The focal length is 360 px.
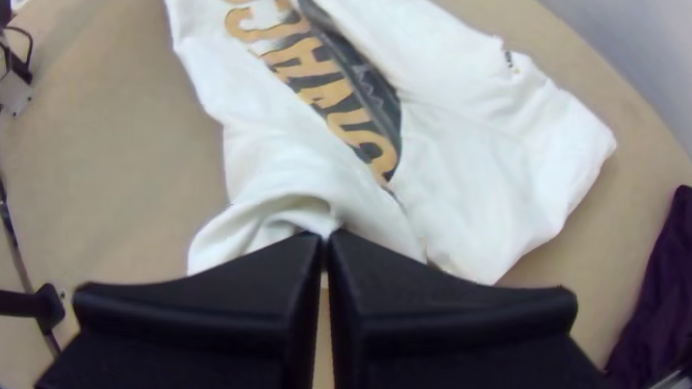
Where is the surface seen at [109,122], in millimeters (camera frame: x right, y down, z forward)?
(-282, -77, 353)

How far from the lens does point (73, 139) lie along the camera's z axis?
347mm

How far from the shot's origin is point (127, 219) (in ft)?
1.058

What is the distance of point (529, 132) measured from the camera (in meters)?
0.279

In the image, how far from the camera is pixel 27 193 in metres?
0.327

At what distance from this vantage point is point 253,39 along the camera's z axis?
1.094 feet

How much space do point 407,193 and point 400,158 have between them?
33 mm

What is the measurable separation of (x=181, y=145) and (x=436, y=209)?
0.853 feet

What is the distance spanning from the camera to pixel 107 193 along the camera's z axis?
1.081ft

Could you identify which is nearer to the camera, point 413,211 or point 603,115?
point 413,211

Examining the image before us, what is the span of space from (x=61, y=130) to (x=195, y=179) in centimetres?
22.7

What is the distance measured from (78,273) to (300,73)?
32.6 centimetres

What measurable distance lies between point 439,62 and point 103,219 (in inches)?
15.03

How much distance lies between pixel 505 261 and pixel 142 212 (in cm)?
33.5

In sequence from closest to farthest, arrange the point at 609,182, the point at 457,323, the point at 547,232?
1. the point at 457,323
2. the point at 547,232
3. the point at 609,182

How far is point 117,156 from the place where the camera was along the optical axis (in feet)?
1.119

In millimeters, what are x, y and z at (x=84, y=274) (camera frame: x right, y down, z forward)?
(-278, 98, 305)

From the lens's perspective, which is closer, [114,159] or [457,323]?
[457,323]

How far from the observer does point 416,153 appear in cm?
29.5

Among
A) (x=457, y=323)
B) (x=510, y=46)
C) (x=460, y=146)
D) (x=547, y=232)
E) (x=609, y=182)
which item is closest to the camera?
(x=457, y=323)

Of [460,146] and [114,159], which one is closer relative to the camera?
[460,146]

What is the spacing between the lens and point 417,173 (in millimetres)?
288

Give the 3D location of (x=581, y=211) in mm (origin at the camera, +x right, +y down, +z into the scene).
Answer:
(249, 27, 320)
